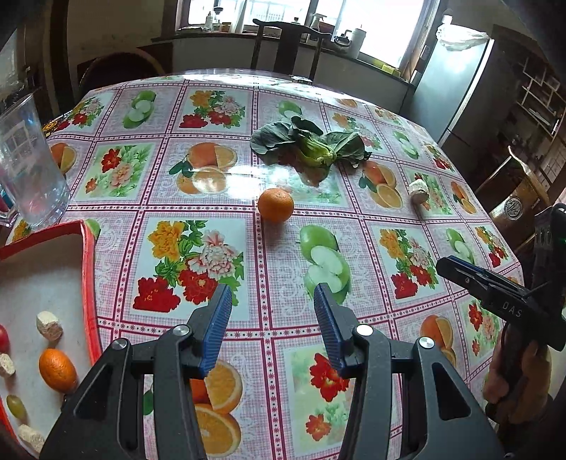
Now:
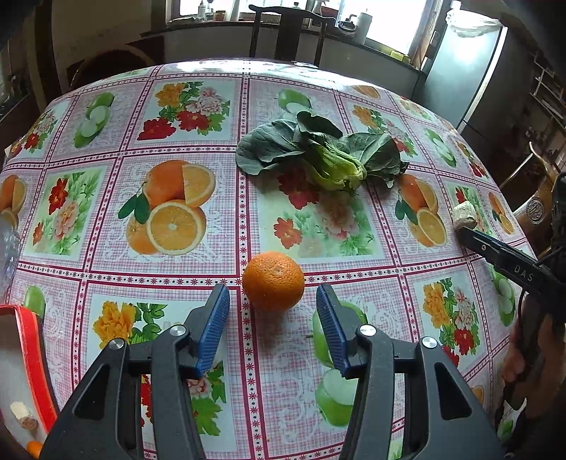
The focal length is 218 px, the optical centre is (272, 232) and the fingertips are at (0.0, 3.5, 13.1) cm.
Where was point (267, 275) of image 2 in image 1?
[273, 196]
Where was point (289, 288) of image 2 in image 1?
[285, 204]
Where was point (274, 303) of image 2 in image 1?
[276, 213]
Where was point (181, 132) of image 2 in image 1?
[211, 125]
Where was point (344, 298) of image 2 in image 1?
[319, 224]
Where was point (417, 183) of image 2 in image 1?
[378, 167]
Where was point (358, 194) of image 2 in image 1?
[331, 169]
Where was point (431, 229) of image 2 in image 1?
[388, 197]
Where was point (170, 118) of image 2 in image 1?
[203, 115]
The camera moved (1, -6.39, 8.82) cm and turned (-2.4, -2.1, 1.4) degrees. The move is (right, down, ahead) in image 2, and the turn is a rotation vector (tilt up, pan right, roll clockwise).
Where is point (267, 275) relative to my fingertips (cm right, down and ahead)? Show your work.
Match in image 1: (273, 196)
Lens distortion: small
Corrected for the turn = (273, 196) rotated by (2.4, 2.1, -1.4) degrees = (280, 186)
Shift in y = 186 − 275 = -89 px
Pixels from centre = 186 − 232 = -46 px
Depth = (focal length × move down − pixels from centre × move ahead) / shift = (218 × (-6.39) − (-46) × 8.82) / (-89) = (-1393.02 − (-405.72)) / (-89) = -987.3 / (-89) = 11.1 cm
Right of the camera = (x − centre x) × depth / focal length = (267 − 272) × 11.1 / 218 = -0.3 cm
Down from the camera = (y − centre y) × depth / focal length = (275 − 232) × 11.1 / 218 = 2.2 cm
Offset = (right, down, depth) − fingertips = (-0.3, 2.2, 11.1) − (0.0, 3.5, 13.1) = (-0.3, -1.3, -2.0) cm
Would closing now pinch that exact spot? maybe
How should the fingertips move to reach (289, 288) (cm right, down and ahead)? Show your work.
Match in image 1: (285, 204)
Lens distortion: small
Corrected for the turn = (285, 204) rotated by (2.4, 2.1, -1.4) degrees = (292, 194)
Shift in y = 194 − 288 = -94 px
Pixels from centre = 194 − 232 = -38 px
Depth = (focal length × move down − pixels from centre × move ahead) / shift = (218 × (-6.39) − (-38) × 8.82) / (-94) = (-1393.02 − (-335.16)) / (-94) = -1057.86 / (-94) = 11.3 cm
Right of the camera = (x − centre x) × depth / focal length = (289 − 272) × 11.3 / 218 = 0.9 cm
Down from the camera = (y − centre y) × depth / focal length = (288 − 232) × 11.3 / 218 = 2.9 cm
Offset = (right, down, depth) − fingertips = (0.9, 2.9, 11.3) − (0.0, 3.5, 13.1) = (0.9, -0.6, -1.8) cm
Would closing now pinch that exact spot? yes
